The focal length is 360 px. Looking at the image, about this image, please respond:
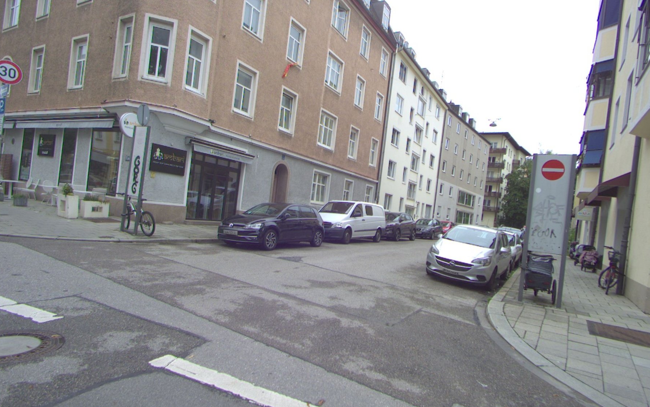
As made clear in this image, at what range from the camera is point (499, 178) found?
68236mm

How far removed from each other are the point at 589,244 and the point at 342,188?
1429 cm

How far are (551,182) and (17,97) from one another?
22.9m

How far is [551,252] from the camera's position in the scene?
22.8 ft

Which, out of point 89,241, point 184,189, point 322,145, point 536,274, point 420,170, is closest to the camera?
point 536,274

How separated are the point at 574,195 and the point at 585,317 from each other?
216 centimetres

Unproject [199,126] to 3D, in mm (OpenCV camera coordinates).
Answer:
(-4701, -2754, 13717)

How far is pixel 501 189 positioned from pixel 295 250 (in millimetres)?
70333

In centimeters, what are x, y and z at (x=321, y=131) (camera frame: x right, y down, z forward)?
(-17, -411, 2150)

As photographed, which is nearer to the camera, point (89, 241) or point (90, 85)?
point (89, 241)

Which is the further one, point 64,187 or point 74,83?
point 74,83

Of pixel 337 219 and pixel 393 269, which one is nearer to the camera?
pixel 393 269

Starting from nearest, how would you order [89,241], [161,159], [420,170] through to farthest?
1. [89,241]
2. [161,159]
3. [420,170]

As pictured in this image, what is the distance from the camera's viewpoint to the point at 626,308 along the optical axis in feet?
24.4

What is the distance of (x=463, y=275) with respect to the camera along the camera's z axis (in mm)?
8486

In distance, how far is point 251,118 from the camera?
16.4 m

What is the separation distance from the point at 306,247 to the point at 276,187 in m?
7.64

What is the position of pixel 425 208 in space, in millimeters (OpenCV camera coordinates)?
(11262, 513, 39835)

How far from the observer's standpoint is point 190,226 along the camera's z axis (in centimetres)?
1351

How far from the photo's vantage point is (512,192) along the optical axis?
66.5 meters

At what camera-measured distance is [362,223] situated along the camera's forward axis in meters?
16.1

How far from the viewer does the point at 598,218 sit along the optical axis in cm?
1590

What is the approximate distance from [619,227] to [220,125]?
14.9 meters
